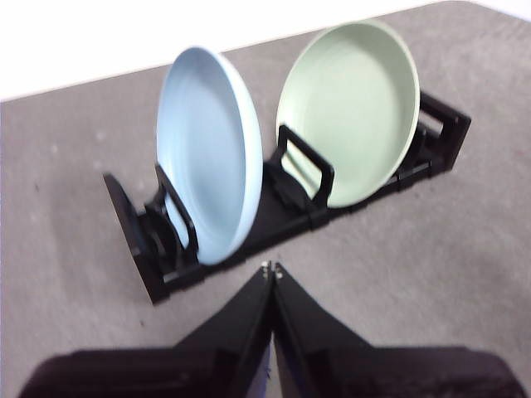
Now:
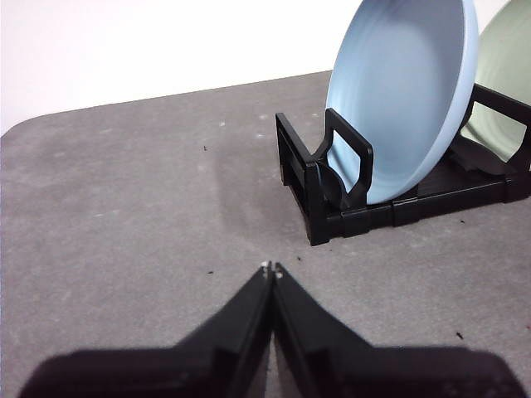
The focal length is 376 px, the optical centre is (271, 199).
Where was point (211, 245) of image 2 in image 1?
[55, 322]
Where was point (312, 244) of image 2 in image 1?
[154, 304]
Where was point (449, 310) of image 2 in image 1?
hidden
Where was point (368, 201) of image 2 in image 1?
[200, 261]
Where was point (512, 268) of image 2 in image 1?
hidden
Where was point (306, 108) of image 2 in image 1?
[147, 120]
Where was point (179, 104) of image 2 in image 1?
[0, 119]
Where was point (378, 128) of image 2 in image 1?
[205, 181]
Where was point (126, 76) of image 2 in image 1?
out of view
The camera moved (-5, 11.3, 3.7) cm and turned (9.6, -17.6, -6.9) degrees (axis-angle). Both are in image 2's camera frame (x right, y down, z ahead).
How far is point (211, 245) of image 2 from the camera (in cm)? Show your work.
Same point in image 1: (55, 322)
Lens distortion: small
Without the rotation = (55, 322) rotated by (-9.6, 17.6, 6.9) degrees = (166, 357)
Disparity in y = 357 − 245 = 112 px
Pixels from centre = 357 − 199 = 158 px
Depth = (focal length × move down − pixels from centre × move ahead) / disparity = (376 × 11.3 − 158 × 3.7) / 112 = (4248.8 − 584.6) / 112 = 3664.2 / 112 = 32.7 cm
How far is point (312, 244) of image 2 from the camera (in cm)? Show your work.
Same point in image 1: (154, 304)
Lens distortion: small
Without the rotation = (154, 304) rotated by (-9.6, 17.6, 6.9) degrees = (254, 360)
Disparity in y = 360 − 244 = 116 px
Pixels from centre = 360 − 199 = 161 px
Depth = (focal length × move down − pixels from centre × move ahead) / disparity = (376 × 11.3 − 161 × 3.7) / 116 = (4248.8 − 595.7) / 116 = 3653.1 / 116 = 31.5 cm
